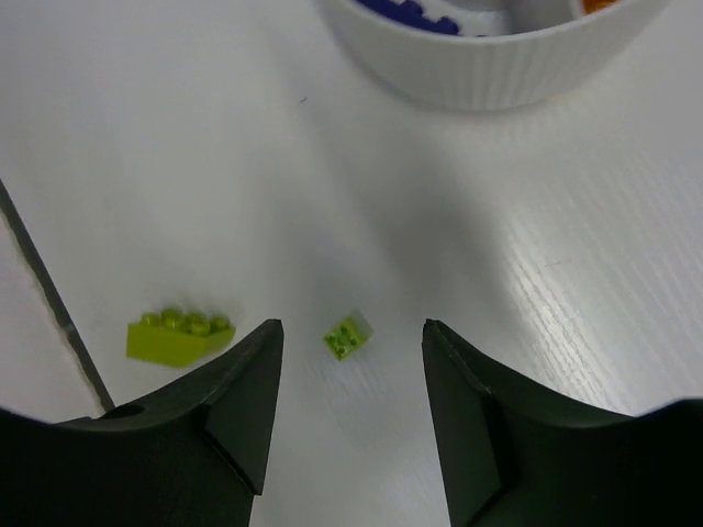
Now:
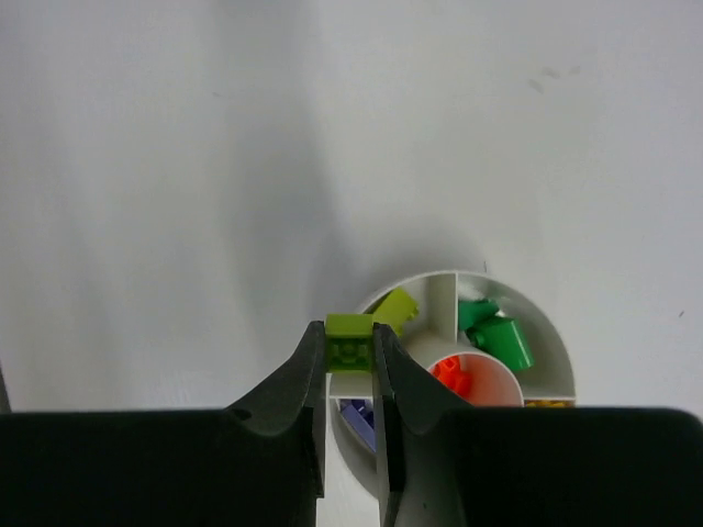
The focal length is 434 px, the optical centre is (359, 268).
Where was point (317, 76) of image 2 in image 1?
out of view
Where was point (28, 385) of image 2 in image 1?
[27, 187]
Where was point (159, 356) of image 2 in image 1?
[141, 102]
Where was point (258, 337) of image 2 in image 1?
[246, 29]
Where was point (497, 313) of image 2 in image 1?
out of view
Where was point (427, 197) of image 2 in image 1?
out of view
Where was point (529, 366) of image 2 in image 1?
out of view
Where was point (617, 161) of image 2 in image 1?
out of view
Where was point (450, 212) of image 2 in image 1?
out of view
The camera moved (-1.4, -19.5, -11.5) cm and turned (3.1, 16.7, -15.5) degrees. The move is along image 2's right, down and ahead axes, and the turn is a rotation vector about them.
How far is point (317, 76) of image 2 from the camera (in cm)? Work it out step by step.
Match in image 1: out of view, so can't triangulate
Depth by eye ~ 34.6 cm
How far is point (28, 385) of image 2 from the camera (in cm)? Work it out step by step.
Match in image 1: (27, 187)
Lens distortion: small
With the camera's turn undone = (27, 187) rotated by (-3.1, -16.7, 15.5) degrees = (-181, 55)
Disparity in y = 55 - 385 = -330 px
Pixels from centre = 55 - 268 = -213 px
Depth = (focal length * move down - pixels from centre * move ahead) / disparity = (434 * (-19.5) - (-213) * (-11.5)) / (-330) = (-8463 - 2449.5) / (-330) = -10912.5 / (-330) = 33.1 cm
